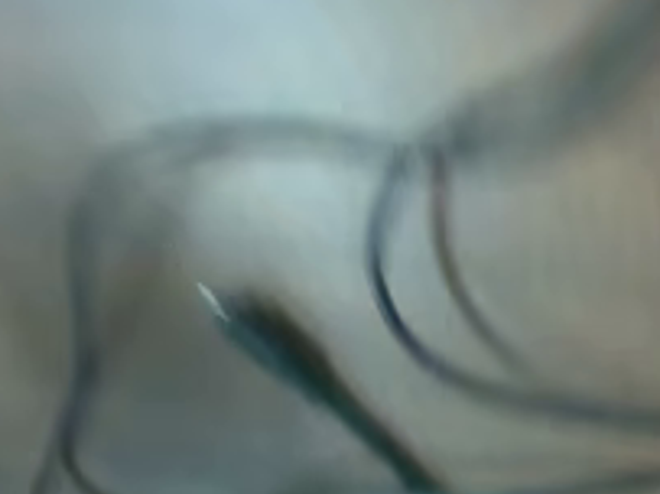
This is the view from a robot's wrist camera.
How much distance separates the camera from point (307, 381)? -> 266 mm.
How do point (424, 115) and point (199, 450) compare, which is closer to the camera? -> Point (424, 115).
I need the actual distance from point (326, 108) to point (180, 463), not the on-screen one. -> 106 mm.
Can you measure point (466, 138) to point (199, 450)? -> 113 mm.
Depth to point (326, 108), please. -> 256 mm.
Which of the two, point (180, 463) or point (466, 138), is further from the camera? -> Point (180, 463).
